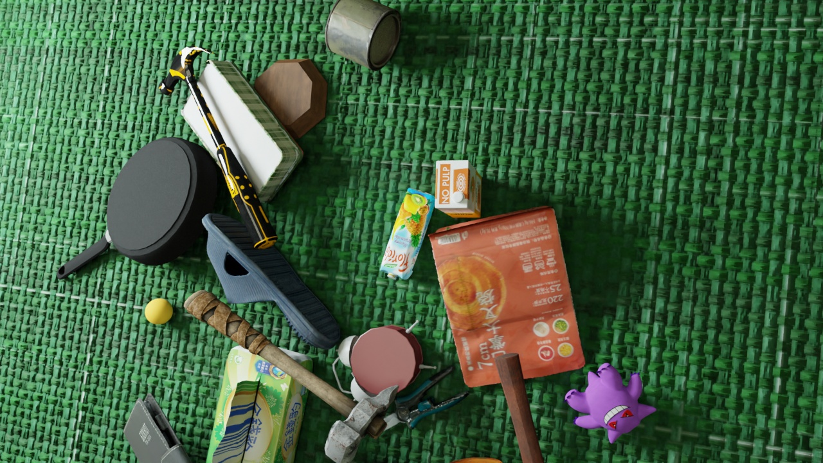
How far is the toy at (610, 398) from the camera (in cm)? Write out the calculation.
Edge pixels: (574, 423), (640, 377)
Actual size parallel to the image plane ≈ 10.0 cm
Size in the image = √((640 - 574)² + (423 - 377)²) = 80 px
Focal length ≈ 590 px
Distance from the camera = focal length × actual size / size in the image = 590 × 10.0 / 80 = 73.8 cm
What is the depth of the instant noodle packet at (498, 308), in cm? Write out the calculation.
Edge pixels: (491, 216), (525, 378)
Actual size parallel to the image plane ≈ 21.8 cm
Size in the image = √((525 - 491)² + (378 - 216)²) = 166 px
Distance from the camera = focal length × actual size / size in the image = 590 × 21.8 / 166 = 77.5 cm
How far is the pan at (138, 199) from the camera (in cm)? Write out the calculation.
Edge pixels: (57, 276), (205, 151)
Actual size parallel to the image plane ≈ 30.5 cm
Size in the image = √((205 - 57)² + (276 - 151)²) = 194 px
Distance from the camera = focal length × actual size / size in the image = 590 × 30.5 / 194 = 92.8 cm
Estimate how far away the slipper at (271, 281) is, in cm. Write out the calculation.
Edge pixels: (210, 213), (323, 349)
Actual size parallel to the image plane ≈ 25.5 cm
Size in the image = √((323 - 210)² + (349 - 213)²) = 177 px
Distance from the camera = focal length × actual size / size in the image = 590 × 25.5 / 177 = 85.0 cm
